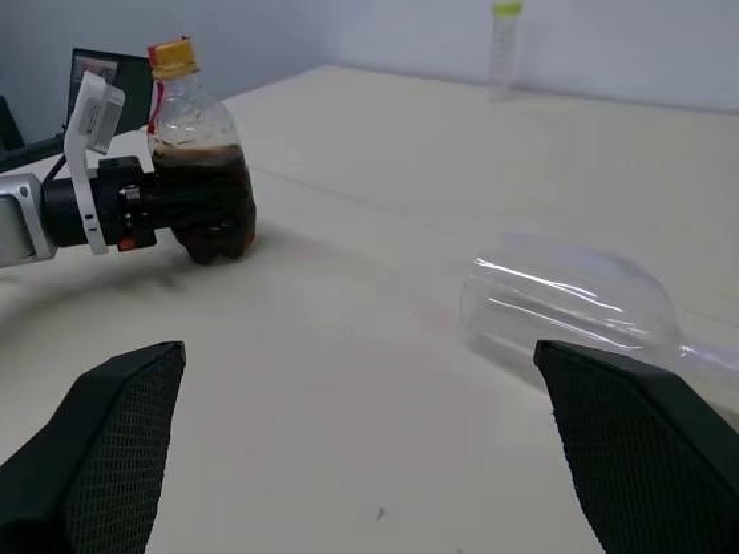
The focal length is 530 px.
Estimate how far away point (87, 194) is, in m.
0.355
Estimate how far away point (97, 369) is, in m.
0.079
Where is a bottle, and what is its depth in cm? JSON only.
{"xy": [194, 141], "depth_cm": 37.2}
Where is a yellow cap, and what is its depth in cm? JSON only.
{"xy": [173, 59], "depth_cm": 35.3}
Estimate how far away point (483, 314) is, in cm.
32.2
